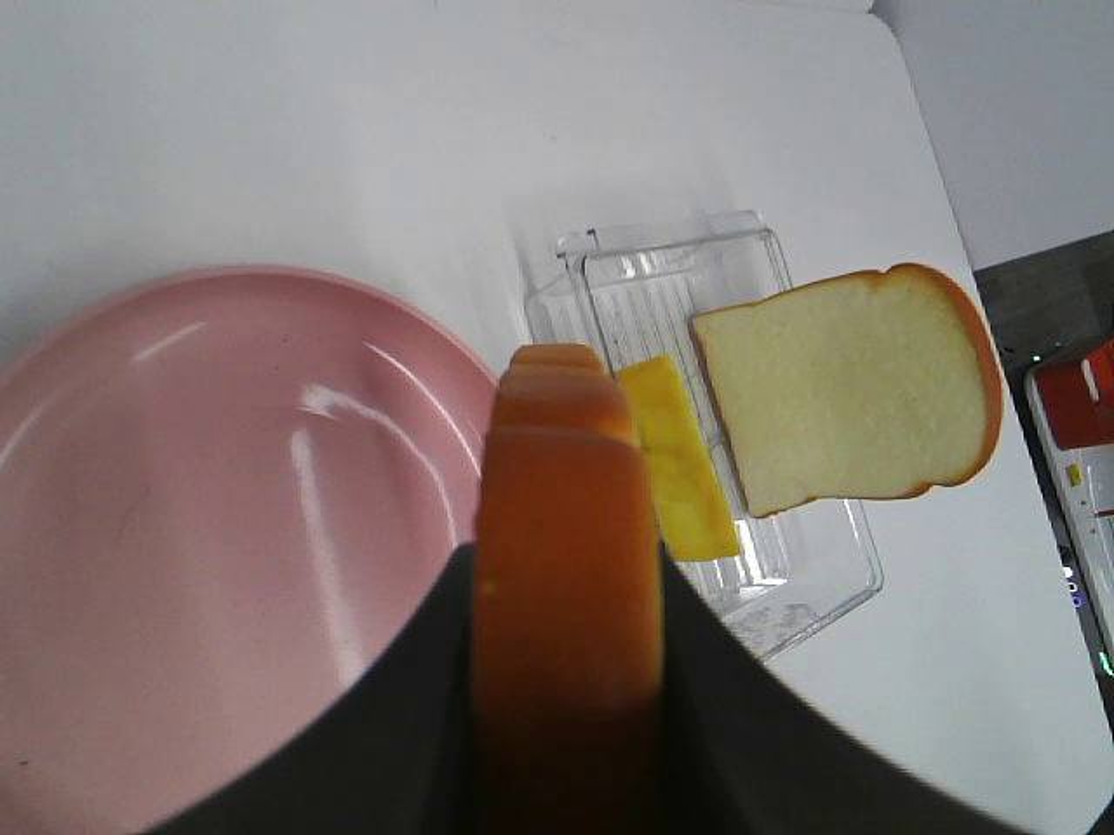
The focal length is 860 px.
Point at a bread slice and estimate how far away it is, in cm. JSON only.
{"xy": [857, 387], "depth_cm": 38.4}
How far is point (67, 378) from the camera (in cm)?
26.4
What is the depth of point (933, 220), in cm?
61.8
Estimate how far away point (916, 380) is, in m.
0.36
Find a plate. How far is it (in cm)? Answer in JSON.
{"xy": [241, 444], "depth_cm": 29.9}
